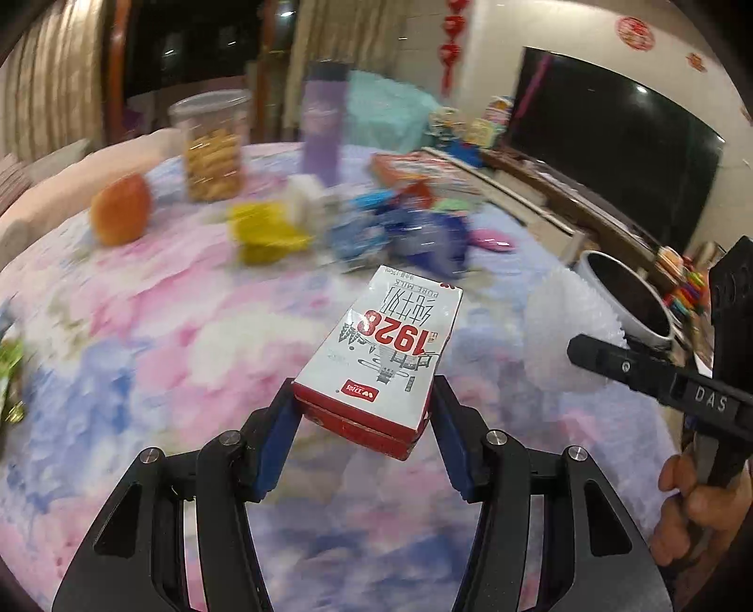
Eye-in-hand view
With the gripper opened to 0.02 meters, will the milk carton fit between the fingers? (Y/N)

N

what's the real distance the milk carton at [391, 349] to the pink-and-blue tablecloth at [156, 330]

0.18 meters

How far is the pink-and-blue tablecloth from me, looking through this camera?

0.18 meters

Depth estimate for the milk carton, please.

0.11 meters

